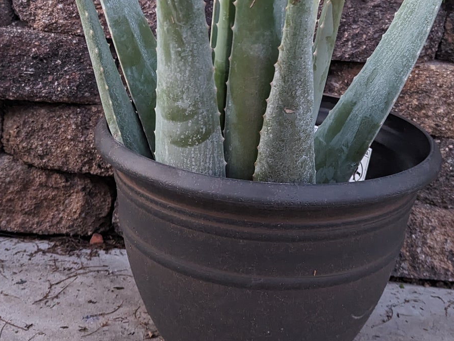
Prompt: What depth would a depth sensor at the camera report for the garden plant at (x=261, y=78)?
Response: Roughly 31.4 inches.

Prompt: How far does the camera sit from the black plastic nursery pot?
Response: Roughly 31.5 inches.

